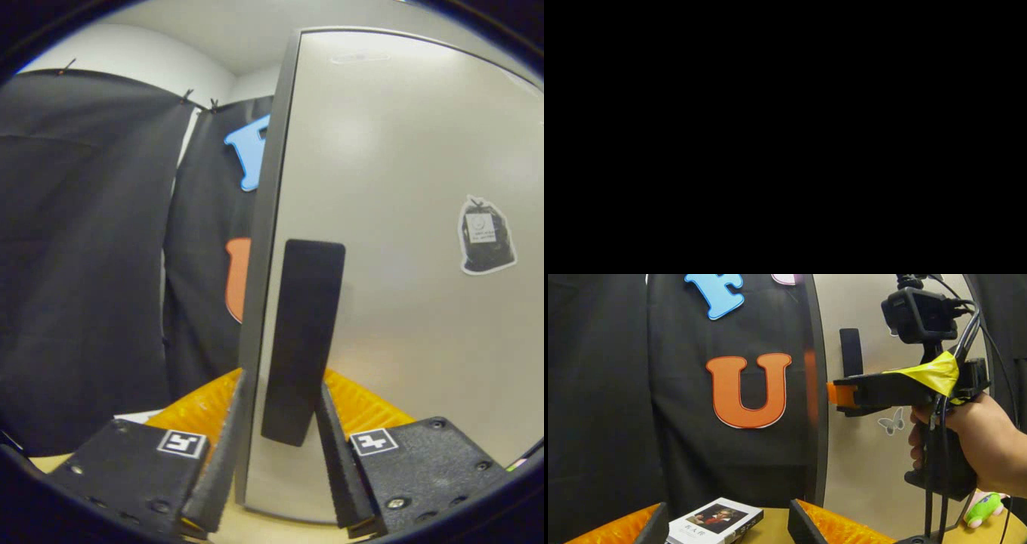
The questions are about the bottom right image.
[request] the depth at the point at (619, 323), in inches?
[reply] approximately 24.9 in
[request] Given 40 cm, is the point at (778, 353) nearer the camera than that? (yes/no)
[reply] no
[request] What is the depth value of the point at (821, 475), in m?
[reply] approximately 0.388 m
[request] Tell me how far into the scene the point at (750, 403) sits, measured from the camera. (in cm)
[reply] approximately 83.1 cm
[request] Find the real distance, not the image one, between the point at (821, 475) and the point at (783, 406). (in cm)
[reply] approximately 46.5 cm
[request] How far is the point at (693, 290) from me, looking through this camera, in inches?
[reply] approximately 32.2 in
